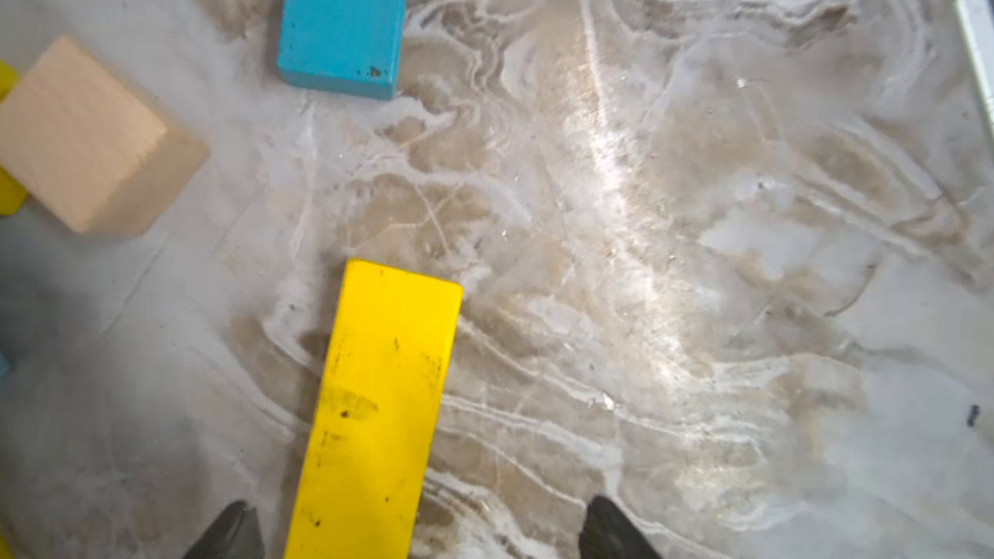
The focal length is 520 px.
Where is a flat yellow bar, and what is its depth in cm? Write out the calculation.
Location: (381, 432)
Edge pixels: (306, 450), (425, 476)
Span in pixels = √((425 − 306)² + (476 − 450)²) = 122 px
Real span ≈ 2.9 cm
Distance = focal length × real span / span in pixels = 520 × 2.9 / 122 = 12.4 cm
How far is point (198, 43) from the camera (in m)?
0.14
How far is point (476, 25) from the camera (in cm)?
14.0
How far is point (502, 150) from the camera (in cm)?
14.1
